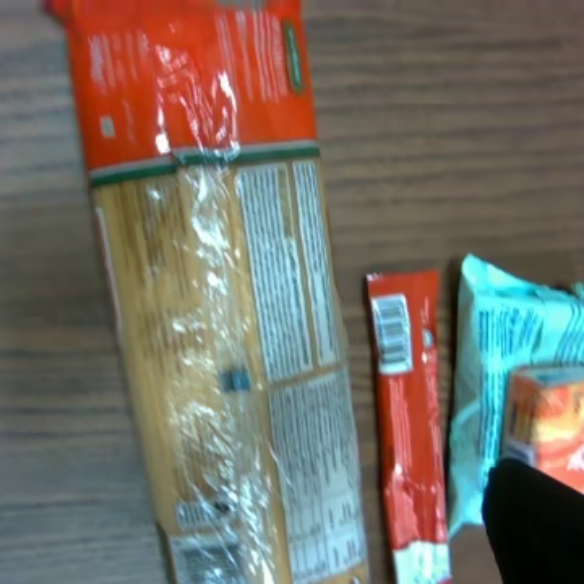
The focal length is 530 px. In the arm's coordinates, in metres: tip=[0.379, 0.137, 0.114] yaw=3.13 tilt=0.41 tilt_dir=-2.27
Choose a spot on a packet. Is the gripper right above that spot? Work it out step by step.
Packet: pixel (404, 292)
Spot straight below the gripper: (165, 360)
Offset right in the image ≈ 0.105 m
Offset up in the image ≈ 0.019 m
Image right, in the arm's axes = (cos(yaw), sin(yaw)) = (cos(3.13), sin(3.13)) = (-1.000, 0.012)
Image up, in the arm's axes = (-sin(yaw), cos(yaw)) = (-0.012, -1.000)
Move = offset right × image right + offset up × image up = 0.105 × (-1.000, 0.012) + 0.019 × (-0.012, -1.000) = (-0.105, -0.018) m
Goal = tip + move = (0.379, 0.137) + (-0.105, -0.018) = (0.274, 0.119) m
Length of the move = √((-0.105)² + (-0.018)²) = 0.107 m
Lined up (within 0.02 m)? 0.107 ≥ 0.02, so no
